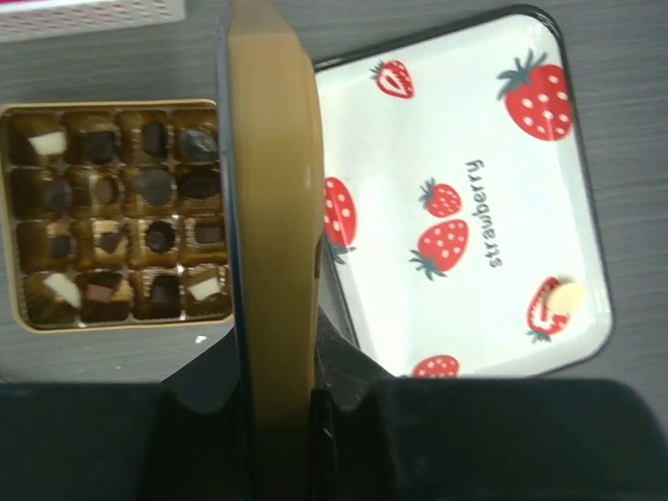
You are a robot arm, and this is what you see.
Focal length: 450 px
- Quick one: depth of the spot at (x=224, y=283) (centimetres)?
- 39.4cm.
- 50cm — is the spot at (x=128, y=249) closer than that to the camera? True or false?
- True.
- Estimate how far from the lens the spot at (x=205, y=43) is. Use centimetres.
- 39.1cm.
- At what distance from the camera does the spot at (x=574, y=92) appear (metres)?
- 0.463m.
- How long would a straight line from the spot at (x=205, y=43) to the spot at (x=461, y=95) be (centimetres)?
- 24.1cm.
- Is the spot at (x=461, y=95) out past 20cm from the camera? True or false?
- True.
